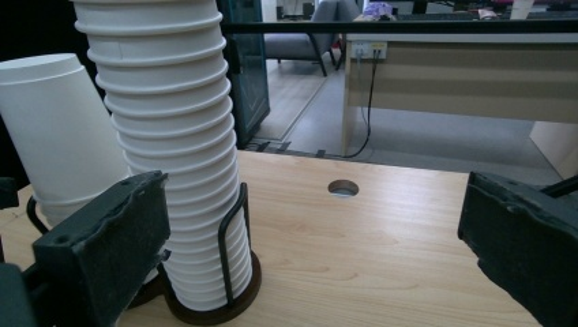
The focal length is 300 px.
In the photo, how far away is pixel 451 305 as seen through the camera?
0.301 metres

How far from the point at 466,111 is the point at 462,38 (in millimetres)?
358

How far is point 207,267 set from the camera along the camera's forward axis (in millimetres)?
266

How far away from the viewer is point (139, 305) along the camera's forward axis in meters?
0.317

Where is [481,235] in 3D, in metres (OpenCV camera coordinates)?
(0.051, 0.019, 0.077)

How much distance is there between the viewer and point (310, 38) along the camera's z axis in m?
3.172

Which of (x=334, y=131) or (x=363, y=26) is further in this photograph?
(x=334, y=131)

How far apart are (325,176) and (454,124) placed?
79.99 inches

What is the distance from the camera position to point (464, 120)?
2.208 meters

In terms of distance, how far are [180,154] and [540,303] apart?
19.0 cm

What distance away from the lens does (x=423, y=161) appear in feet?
5.751

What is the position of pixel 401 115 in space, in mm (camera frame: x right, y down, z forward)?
(898, -381, 2340)

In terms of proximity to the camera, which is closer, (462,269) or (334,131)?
(462,269)

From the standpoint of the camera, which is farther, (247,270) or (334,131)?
(334,131)

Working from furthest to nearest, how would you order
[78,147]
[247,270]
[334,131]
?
[334,131], [247,270], [78,147]

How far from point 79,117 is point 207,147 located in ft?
0.385

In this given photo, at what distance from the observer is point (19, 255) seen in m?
0.387

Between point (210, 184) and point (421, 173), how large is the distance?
1.312ft

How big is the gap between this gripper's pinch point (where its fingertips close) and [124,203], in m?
0.064

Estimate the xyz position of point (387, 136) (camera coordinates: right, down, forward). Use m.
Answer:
(0.687, -0.181, 2.037)

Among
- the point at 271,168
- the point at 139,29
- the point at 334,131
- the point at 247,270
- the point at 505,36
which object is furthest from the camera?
the point at 334,131

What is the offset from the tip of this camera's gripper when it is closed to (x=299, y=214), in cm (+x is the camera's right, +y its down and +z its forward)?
(0.8, 6.8, 31.9)

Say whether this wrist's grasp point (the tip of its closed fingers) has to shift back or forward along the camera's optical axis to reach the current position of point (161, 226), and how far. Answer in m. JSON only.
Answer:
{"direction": "back", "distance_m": 0.028}

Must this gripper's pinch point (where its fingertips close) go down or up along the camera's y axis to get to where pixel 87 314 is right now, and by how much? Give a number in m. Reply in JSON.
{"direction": "down", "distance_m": 0.022}

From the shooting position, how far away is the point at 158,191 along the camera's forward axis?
0.274 ft

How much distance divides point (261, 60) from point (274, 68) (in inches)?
68.89

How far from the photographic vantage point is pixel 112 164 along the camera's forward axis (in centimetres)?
26.3
